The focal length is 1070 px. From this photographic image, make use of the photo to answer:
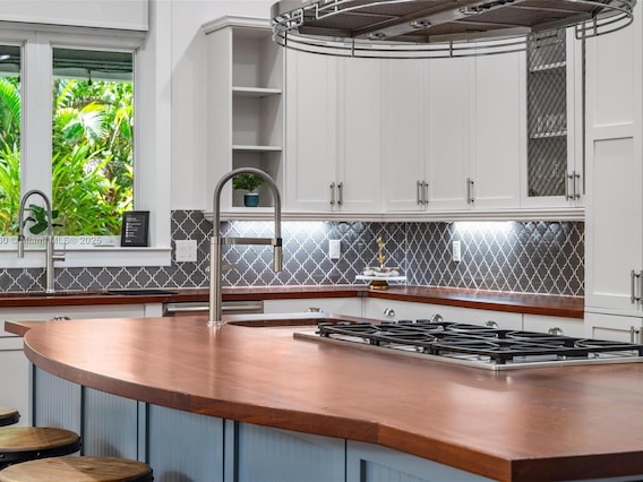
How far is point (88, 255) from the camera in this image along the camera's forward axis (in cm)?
575

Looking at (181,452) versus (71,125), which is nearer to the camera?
(181,452)

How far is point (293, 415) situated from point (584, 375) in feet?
2.73

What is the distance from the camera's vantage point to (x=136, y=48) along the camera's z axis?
20.1ft

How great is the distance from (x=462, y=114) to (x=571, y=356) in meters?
3.04

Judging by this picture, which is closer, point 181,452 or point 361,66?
point 181,452

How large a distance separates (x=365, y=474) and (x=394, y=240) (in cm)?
468

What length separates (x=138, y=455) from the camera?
3024 mm

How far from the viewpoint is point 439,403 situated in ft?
6.44

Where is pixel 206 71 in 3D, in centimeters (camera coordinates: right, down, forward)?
(-65, -96, 606)

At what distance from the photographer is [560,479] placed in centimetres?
147

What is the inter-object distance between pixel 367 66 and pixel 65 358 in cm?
373

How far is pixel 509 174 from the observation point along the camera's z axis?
17.2 feet

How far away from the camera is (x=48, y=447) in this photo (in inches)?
118

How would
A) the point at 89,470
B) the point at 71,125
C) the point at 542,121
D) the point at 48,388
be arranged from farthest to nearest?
the point at 71,125 > the point at 542,121 > the point at 48,388 > the point at 89,470

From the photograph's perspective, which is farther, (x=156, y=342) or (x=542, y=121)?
(x=542, y=121)

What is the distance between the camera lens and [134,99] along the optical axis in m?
6.13

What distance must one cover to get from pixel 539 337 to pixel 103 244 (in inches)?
138

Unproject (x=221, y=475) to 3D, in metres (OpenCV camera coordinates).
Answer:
(-0.24, 0.55, 2.52)

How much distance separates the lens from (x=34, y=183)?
5.86 metres

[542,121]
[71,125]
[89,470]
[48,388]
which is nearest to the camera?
[89,470]

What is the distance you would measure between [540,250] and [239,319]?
212cm

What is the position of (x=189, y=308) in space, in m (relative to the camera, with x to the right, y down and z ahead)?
(-0.67, 0.34, 5.47)
